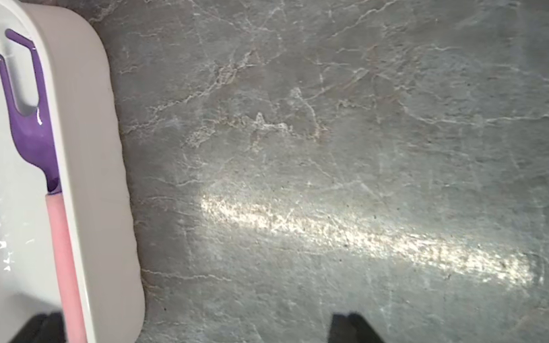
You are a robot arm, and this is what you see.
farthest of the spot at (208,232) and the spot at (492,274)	The spot at (208,232)
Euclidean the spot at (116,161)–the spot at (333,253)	13.6 centimetres
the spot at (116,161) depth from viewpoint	27.6 centimetres
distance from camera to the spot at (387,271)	25.8 centimetres
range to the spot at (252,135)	25.8 centimetres
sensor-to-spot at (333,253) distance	26.4 centimetres
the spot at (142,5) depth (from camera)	25.5 centimetres
